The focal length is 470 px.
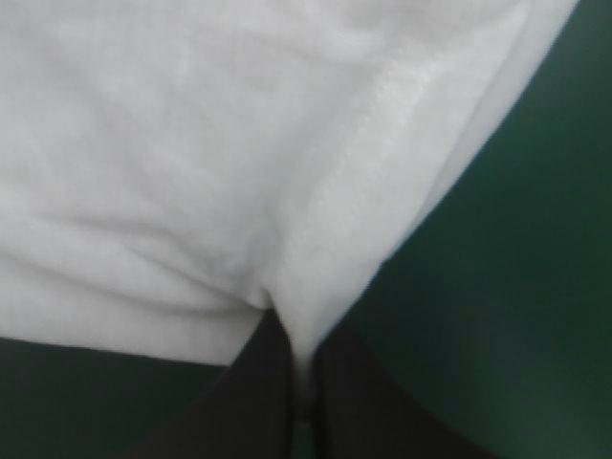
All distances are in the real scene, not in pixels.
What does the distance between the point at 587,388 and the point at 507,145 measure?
0.068m

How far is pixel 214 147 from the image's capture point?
98 millimetres

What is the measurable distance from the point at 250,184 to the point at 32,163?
0.046 metres

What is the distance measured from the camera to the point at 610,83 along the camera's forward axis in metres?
0.087

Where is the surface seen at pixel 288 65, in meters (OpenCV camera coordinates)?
(-0.003, -0.027, 0.092)

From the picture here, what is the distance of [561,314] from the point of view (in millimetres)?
110

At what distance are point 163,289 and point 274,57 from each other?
0.060 m

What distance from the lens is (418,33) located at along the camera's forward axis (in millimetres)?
87

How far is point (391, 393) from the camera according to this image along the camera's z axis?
2.97 inches

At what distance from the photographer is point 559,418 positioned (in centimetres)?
12.2

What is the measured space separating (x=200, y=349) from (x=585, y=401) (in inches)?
3.83

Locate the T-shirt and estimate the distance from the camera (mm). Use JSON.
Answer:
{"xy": [239, 153], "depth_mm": 99}

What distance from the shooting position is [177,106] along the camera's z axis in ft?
0.313

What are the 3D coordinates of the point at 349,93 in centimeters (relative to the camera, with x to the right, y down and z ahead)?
(0.9, -2.2, 9.3)

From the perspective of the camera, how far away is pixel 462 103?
9.1 cm
